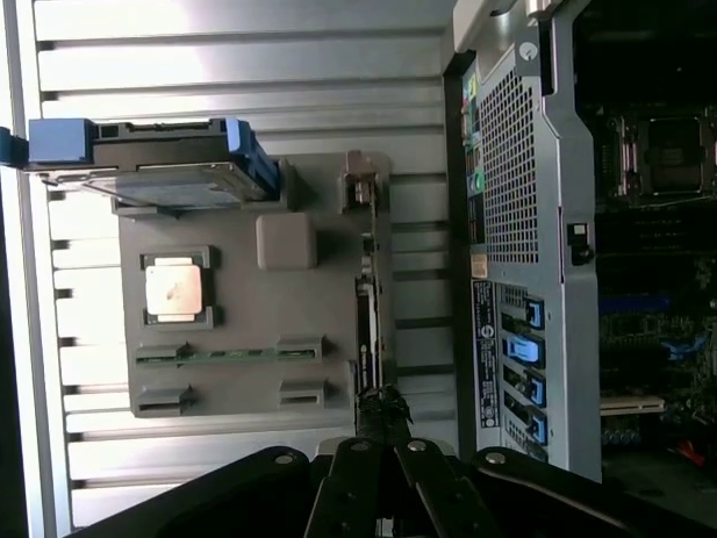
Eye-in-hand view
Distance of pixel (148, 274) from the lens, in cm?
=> 35.0 centimeters
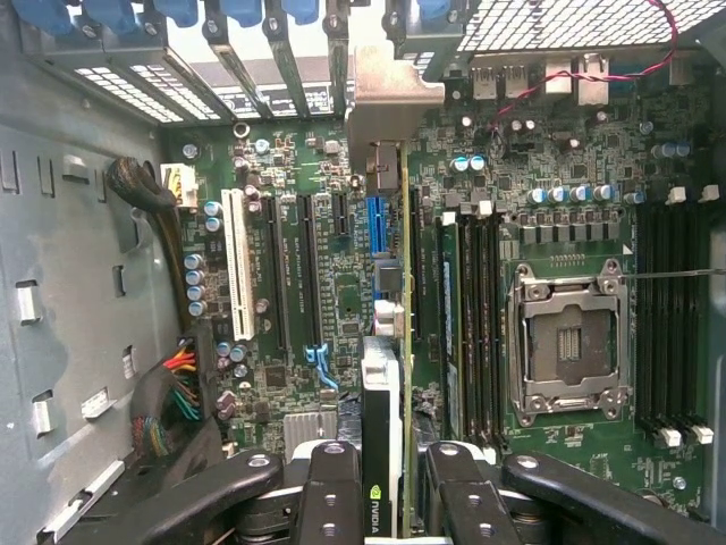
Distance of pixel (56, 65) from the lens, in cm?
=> 15.7 centimeters
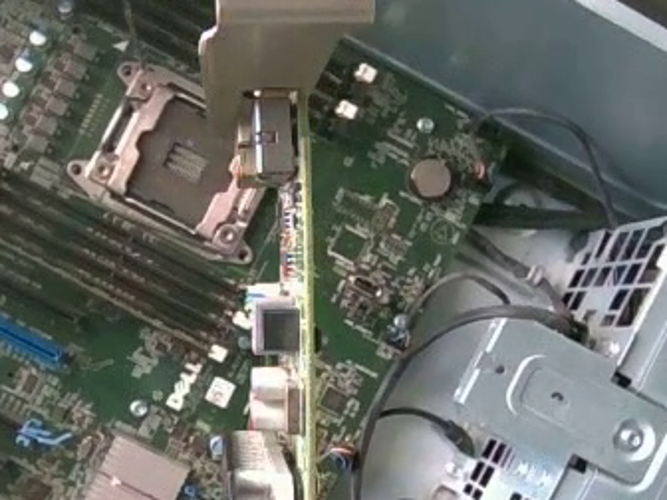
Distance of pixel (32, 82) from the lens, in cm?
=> 38.4 centimeters
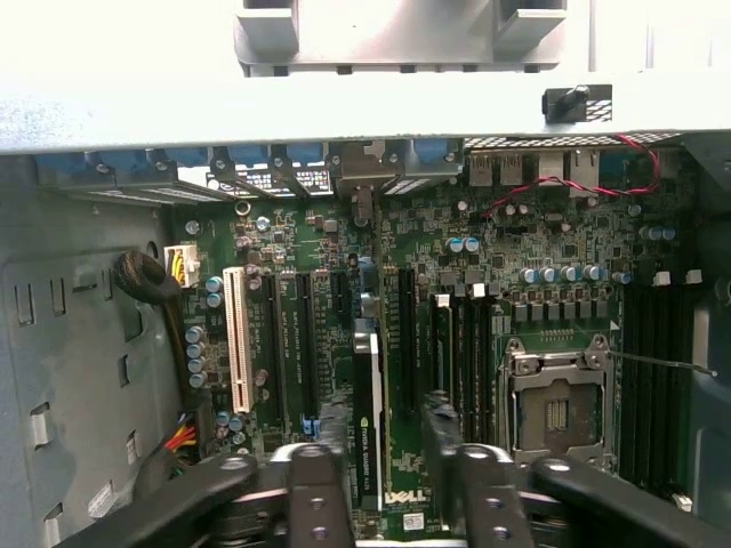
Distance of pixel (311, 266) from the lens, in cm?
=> 27.3 centimeters
